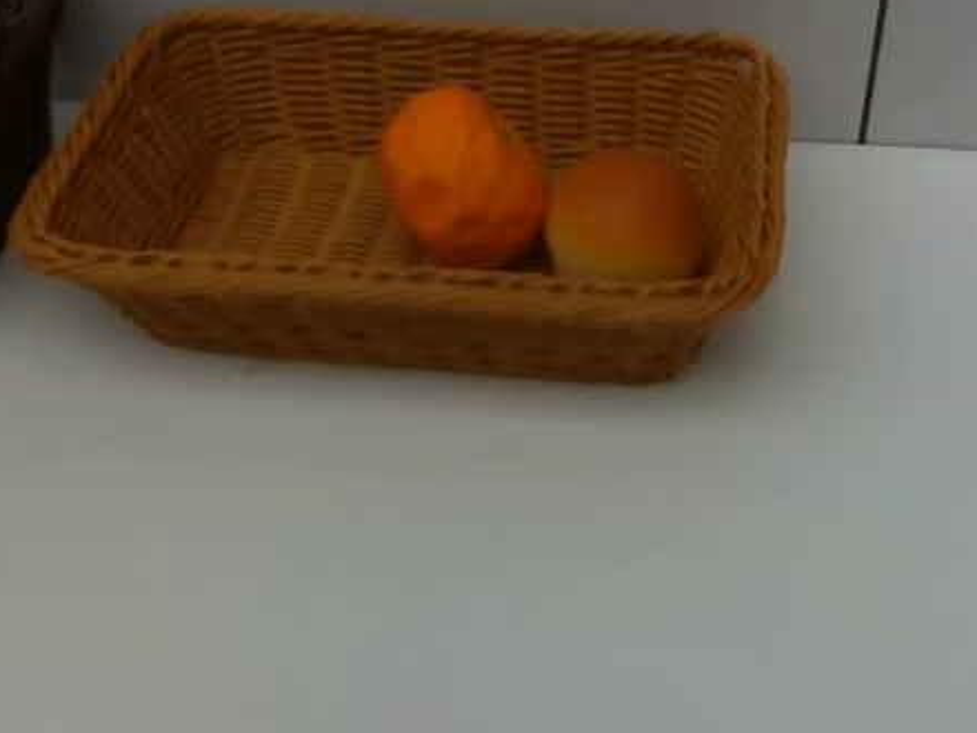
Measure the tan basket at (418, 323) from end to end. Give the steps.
Physical size ~ 27.5 cm
Opposite edges: (35, 178), (784, 213)
Apparent size = sqrt((784 - 35)**2 + (213 - 178)**2) = 750 px
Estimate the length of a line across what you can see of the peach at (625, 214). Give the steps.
Physical size ~ 5.9 cm
Opposite edges: (547, 214), (702, 214)
Apparent size = 702 - 547 = 155 px
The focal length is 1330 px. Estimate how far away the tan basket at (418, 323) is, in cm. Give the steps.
Distance = focal length * physical size / apparent size = 1330 * 27.5 / 750 = 48.8 cm
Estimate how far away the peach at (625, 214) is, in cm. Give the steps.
Distance = focal length * physical size / apparent size = 1330 * 5.9 / 155 = 50.6 cm
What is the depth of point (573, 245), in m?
0.498
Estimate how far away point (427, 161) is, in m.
0.503
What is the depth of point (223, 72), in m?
0.585
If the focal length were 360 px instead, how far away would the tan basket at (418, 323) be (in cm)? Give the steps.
Distance = focal length * physical size / apparent size = 360 * 27.5 / 750 = 13.2 cm
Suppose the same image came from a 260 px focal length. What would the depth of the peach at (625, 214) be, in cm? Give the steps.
Distance = focal length * physical size / apparent size = 260 * 5.9 / 155 = 9.9 cm
